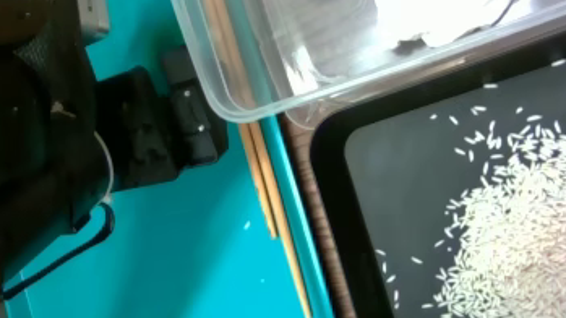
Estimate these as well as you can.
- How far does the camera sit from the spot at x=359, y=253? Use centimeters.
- Close to 34.2 centimeters.
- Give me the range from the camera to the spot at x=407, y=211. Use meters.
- The camera is 0.335 meters from the spot at x=407, y=211.
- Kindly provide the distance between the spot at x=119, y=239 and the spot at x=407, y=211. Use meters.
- Roughly 0.223 meters.
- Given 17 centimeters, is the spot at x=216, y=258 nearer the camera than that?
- no
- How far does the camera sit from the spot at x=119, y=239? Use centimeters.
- Roughly 41.2 centimeters.
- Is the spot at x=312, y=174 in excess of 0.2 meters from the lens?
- yes
